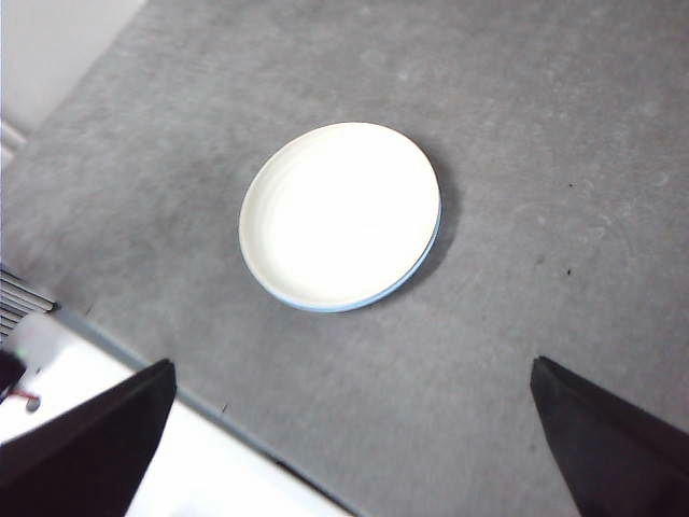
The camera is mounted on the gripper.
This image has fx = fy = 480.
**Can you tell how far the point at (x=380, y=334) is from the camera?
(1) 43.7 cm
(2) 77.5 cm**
1

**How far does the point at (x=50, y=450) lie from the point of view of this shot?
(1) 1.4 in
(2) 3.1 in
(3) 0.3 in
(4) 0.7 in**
2

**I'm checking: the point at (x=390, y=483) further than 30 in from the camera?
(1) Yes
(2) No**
2

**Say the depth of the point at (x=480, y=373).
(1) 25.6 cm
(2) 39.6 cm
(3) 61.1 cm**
2

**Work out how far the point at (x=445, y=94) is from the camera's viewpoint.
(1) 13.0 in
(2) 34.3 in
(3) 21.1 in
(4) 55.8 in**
3

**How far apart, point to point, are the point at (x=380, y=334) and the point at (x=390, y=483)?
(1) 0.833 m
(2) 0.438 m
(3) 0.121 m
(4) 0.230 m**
3

